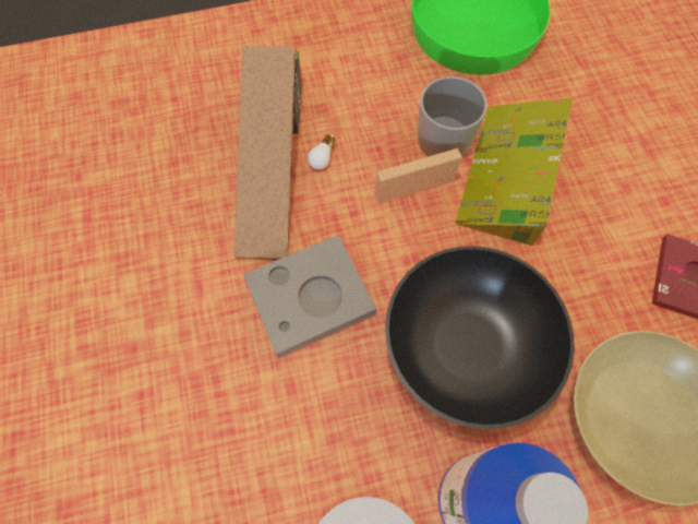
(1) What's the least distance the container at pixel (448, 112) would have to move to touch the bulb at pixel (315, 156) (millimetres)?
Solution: 77 mm.
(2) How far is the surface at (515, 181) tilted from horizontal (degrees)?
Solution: 29 degrees.
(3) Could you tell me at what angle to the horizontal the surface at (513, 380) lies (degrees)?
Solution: 34 degrees.
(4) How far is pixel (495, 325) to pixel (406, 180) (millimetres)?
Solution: 145 mm.
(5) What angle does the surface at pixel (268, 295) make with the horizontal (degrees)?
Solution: 0 degrees.
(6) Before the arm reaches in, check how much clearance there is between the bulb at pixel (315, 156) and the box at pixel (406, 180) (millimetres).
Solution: 51 mm.
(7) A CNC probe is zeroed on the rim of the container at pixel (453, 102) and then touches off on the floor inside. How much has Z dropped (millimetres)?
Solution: 50 mm.
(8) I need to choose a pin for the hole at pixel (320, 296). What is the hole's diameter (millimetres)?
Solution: 37 mm.
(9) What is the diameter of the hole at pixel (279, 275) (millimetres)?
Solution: 18 mm.
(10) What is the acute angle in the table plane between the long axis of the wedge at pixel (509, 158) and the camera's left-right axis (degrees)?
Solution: 72 degrees.
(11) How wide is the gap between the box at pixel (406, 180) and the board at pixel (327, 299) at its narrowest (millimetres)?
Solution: 53 mm.
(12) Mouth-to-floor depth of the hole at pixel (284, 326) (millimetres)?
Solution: 6 mm.
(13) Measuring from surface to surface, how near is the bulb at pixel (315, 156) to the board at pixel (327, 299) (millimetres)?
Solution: 74 mm.
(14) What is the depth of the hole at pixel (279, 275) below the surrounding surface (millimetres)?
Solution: 6 mm.
